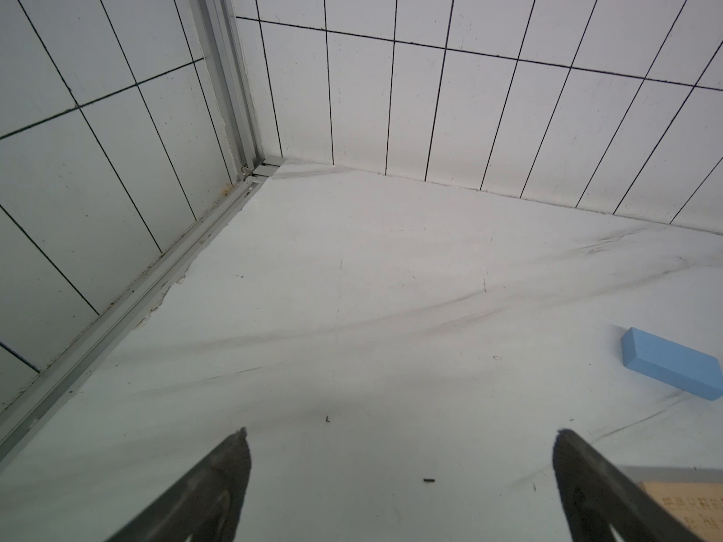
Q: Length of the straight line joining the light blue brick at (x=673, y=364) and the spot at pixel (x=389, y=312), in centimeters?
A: Around 20.8 cm.
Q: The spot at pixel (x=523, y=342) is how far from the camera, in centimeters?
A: Around 22.6 cm.
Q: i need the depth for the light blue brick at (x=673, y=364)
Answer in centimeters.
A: Around 20.0 cm.
